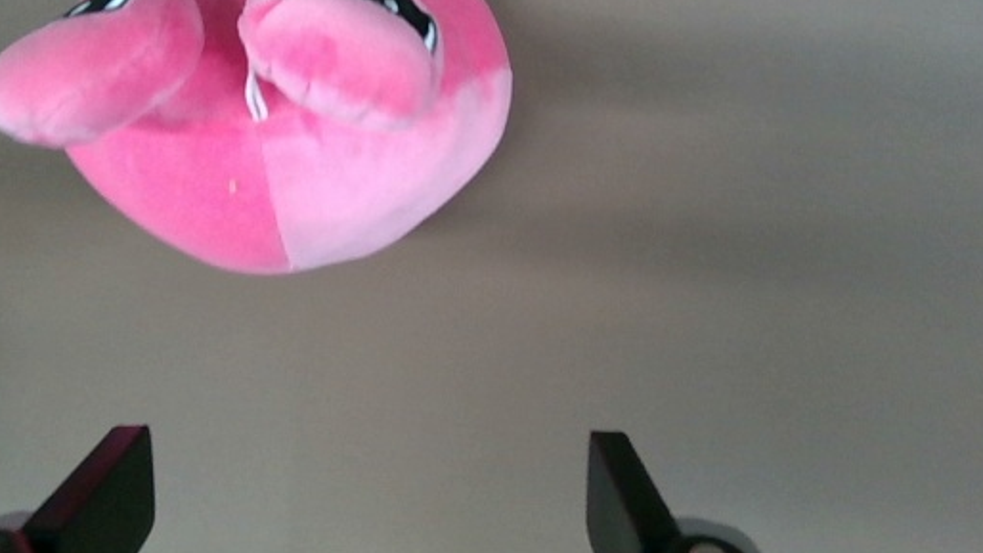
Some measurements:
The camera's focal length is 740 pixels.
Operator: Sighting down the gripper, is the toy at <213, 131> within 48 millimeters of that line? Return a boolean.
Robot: false
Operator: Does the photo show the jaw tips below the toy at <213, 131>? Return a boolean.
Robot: true
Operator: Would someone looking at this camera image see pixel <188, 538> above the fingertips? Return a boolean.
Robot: false
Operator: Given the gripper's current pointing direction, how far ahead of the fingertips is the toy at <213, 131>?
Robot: 7.3 centimeters
